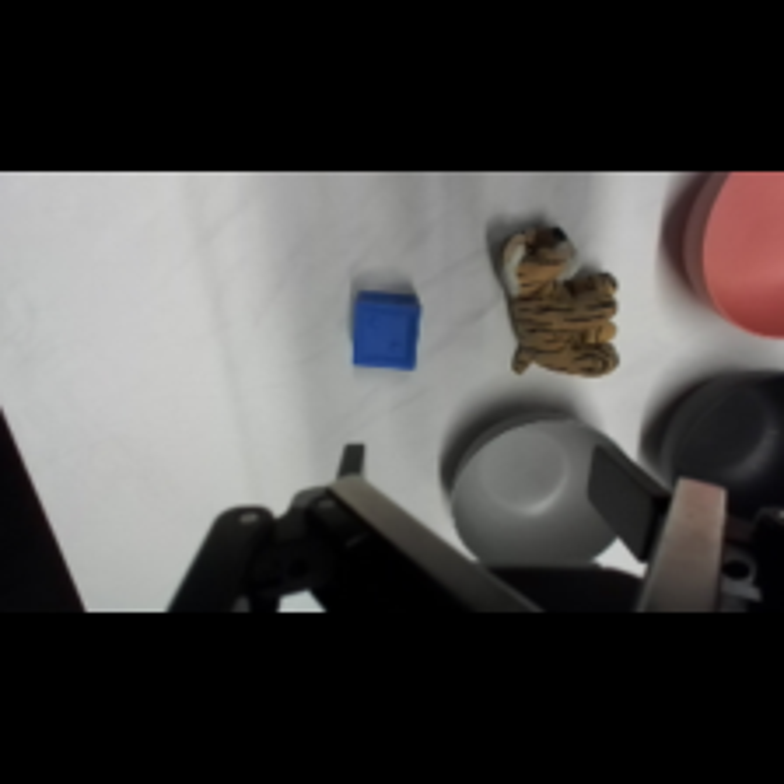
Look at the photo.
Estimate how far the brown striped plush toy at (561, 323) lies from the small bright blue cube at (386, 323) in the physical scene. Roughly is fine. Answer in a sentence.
The small bright blue cube at (386, 323) and the brown striped plush toy at (561, 323) sit about 0.14 m from each other.

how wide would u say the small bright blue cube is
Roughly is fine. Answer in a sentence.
Width-wise, the small bright blue cube comes in at 0.05 m.

